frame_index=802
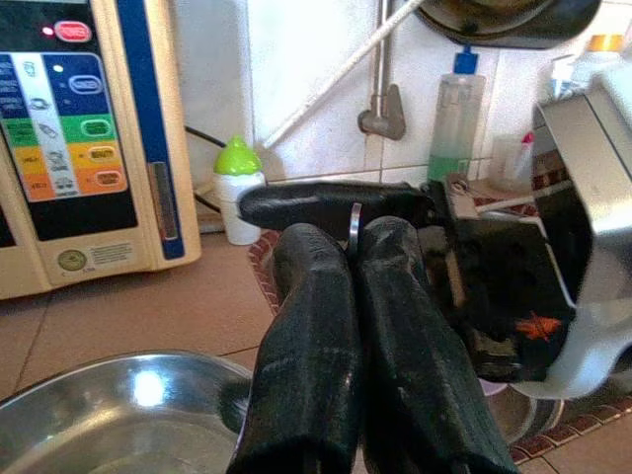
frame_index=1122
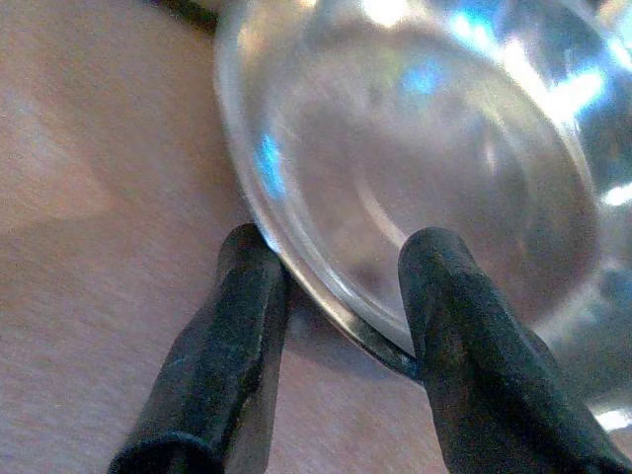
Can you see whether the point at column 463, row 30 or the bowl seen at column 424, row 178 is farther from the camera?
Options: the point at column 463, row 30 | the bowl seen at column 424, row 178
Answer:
the point at column 463, row 30
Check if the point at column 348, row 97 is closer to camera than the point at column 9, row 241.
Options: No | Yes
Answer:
No
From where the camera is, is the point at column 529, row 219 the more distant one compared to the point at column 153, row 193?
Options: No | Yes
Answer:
Yes
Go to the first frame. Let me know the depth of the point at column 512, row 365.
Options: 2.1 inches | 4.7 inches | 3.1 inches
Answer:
4.7 inches
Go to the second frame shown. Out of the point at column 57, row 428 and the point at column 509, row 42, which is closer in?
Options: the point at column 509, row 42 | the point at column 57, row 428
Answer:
the point at column 57, row 428
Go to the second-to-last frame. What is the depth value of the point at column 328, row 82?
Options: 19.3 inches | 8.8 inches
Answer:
19.3 inches
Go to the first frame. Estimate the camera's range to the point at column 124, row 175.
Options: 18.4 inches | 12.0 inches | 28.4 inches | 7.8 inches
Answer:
12.0 inches
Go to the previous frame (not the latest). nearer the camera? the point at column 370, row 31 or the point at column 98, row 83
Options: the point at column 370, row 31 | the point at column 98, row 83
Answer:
the point at column 98, row 83
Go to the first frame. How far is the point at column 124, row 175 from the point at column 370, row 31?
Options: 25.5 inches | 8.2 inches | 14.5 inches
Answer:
14.5 inches
